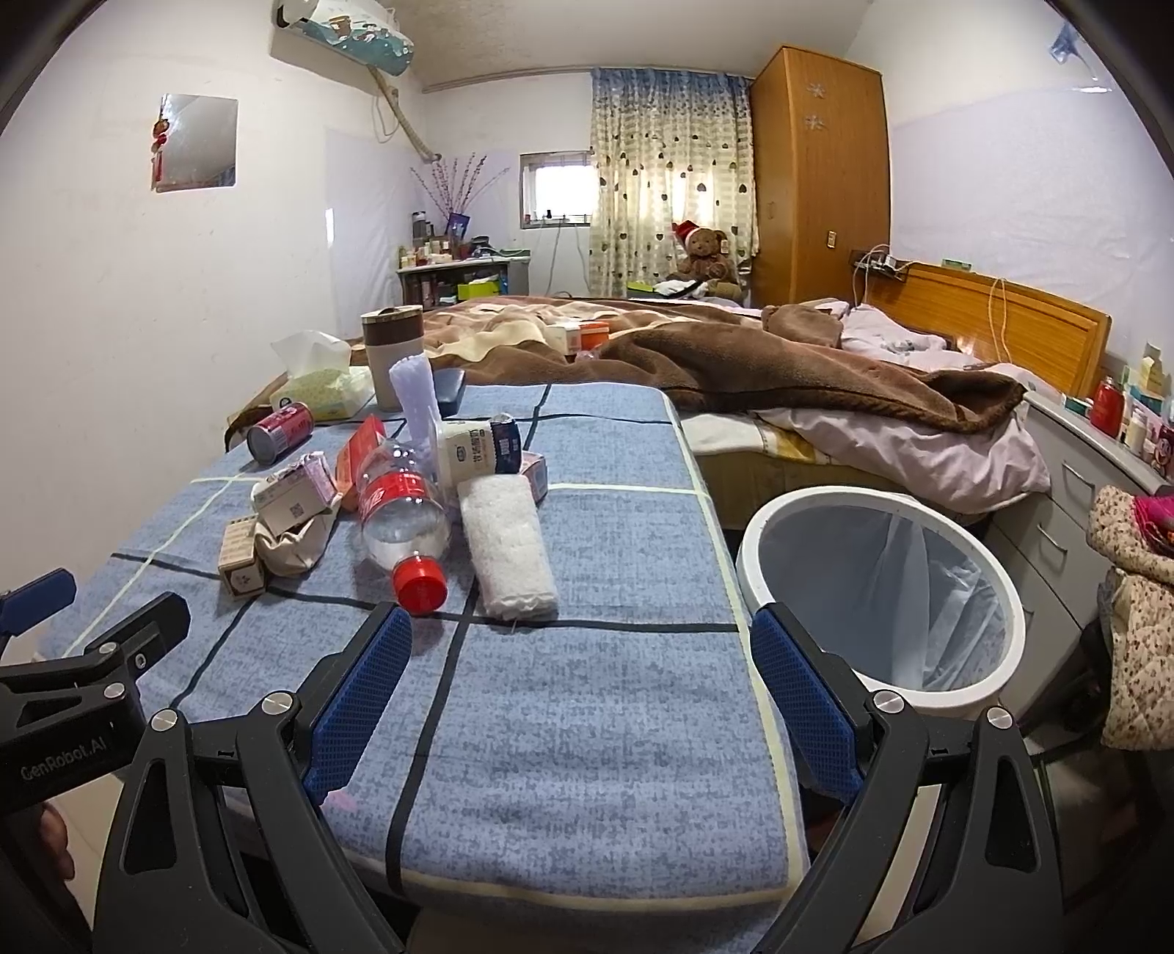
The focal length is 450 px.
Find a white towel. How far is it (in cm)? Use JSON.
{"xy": [499, 514], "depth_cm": 27.4}
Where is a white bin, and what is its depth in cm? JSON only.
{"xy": [894, 591], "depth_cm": 33.6}
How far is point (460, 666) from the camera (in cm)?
21.7
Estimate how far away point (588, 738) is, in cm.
17.9
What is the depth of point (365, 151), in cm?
169.7
